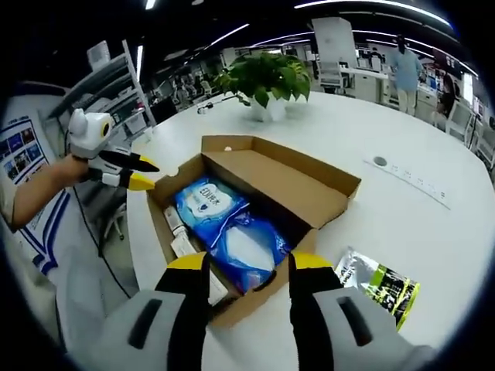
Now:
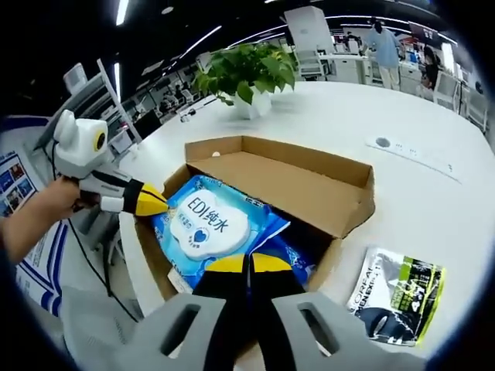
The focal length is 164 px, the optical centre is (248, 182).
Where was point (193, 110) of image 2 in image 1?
[211, 104]
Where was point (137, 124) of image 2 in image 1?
[153, 107]
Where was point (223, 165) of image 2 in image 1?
[233, 159]
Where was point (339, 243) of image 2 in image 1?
[315, 233]
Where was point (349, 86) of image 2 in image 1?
[361, 103]
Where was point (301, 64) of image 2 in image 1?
[321, 74]
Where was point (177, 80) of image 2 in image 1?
[198, 71]
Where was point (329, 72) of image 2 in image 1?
[348, 85]
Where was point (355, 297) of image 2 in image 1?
hidden
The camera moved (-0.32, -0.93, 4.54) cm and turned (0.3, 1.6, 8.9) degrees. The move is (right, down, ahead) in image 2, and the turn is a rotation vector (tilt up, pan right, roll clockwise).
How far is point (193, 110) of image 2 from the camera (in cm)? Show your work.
Same point in image 1: (211, 104)
Lens distortion: too large to triangulate
Estimated depth ≈ 109.3 cm
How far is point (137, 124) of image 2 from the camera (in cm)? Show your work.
Same point in image 1: (153, 107)
Lens distortion: too large to triangulate
Estimated depth ≈ 203.0 cm
